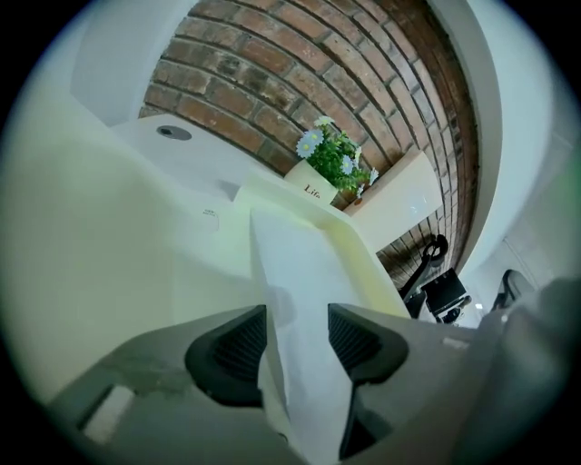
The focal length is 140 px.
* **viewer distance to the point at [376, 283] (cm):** 17.6
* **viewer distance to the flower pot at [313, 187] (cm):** 27.1
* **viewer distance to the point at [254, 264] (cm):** 12.7
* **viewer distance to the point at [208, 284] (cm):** 8.9
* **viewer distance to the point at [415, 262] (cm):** 82.5
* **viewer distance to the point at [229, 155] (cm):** 23.1
